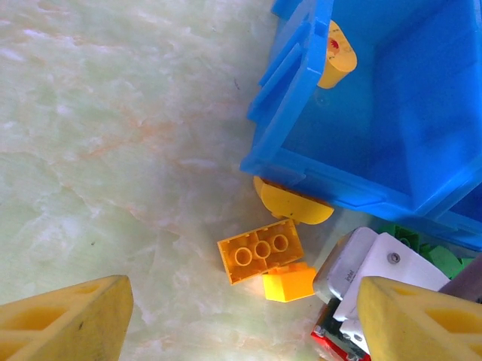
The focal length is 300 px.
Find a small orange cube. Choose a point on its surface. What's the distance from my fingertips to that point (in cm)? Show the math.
Where the fingertips would meet: pixel (244, 272), depth ≈ 9.5 cm
Small orange cube: pixel (290, 282), depth ≈ 21.1 cm
Forward = object depth − fingertip depth = 21.1 − 9.5 = 11.6 cm
Right of the fingertips ≈ 3.4 cm
Down from the fingertips ≈ 4.3 cm
Straight-line distance = √(forward² + right² + down²) = √(11.6² + 3.4² + 4.3²) = 12.8 cm
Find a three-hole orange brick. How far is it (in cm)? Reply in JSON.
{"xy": [260, 252], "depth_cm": 22.5}
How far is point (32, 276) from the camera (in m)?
0.186
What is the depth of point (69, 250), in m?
0.196
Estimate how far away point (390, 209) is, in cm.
24.0
